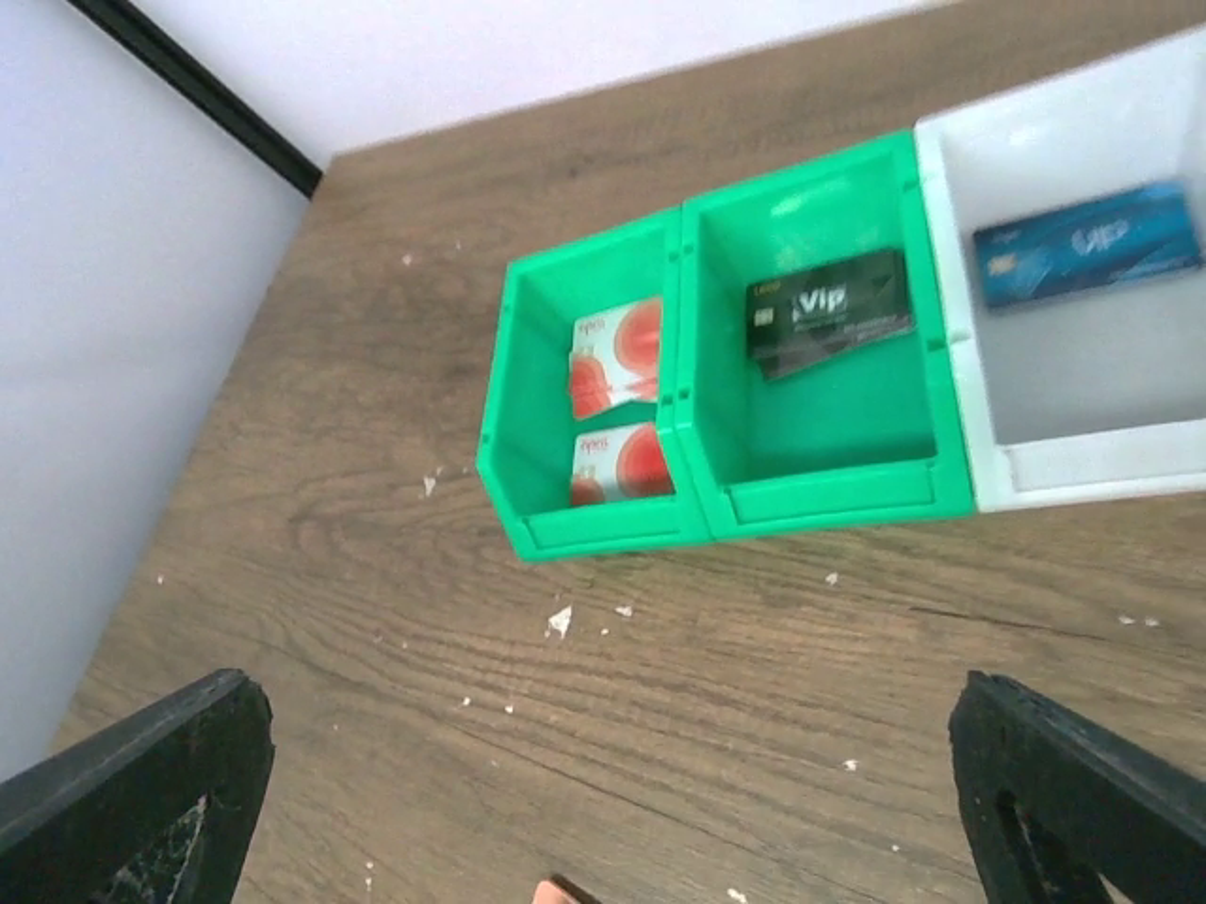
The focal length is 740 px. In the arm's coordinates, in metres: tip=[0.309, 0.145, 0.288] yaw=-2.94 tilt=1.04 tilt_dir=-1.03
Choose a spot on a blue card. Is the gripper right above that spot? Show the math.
Blue card: at (1088, 242)
Spot straight below the gripper: (930, 817)
Error right in the picture ≈ 0.125 m
Error up in the picture ≈ 0.250 m
Picture right, in the arm's axes = (cos(yaw), sin(yaw)) = (cos(-2.94), sin(-2.94)) = (-0.980, -0.200)
Picture up, in the arm's axes = (-sin(yaw), cos(yaw)) = (0.200, -0.980)
Move = error right × picture right + error up × picture up = 0.125 × (-0.980, -0.200) + 0.250 × (0.200, -0.980) = (-0.072, -0.270) m
New position = tip + move = (0.309, 0.145) + (-0.072, -0.270) = (0.237, -0.125) m
Distance to move = √((-0.072)² + (-0.270)²) = 0.279 m
Lined up (within 0.02 m)? 0.279 ≥ 0.02, so no
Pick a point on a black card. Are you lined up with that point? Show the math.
Black card: at (830, 311)
Spot straight below the gripper: (930, 817)
Error right in the picture ≈ -0.002 m
Error up in the picture ≈ 0.256 m
Picture right, in the arm's axes = (cos(yaw), sin(yaw)) = (cos(-2.94), sin(-2.94)) = (-0.980, -0.200)
Picture up, in the arm's axes = (-sin(yaw), cos(yaw)) = (0.200, -0.980)
Move = error right × picture right + error up × picture up = -0.002 × (-0.980, -0.200) + 0.256 × (0.200, -0.980) = (0.053, -0.250) m
New position = tip + move = (0.309, 0.145) + (0.053, -0.250) = (0.362, -0.105) m
Distance to move = √(0.053² + (-0.250)²) = 0.256 m
Lined up (within 0.02 m)? 0.256 ≥ 0.02, so no
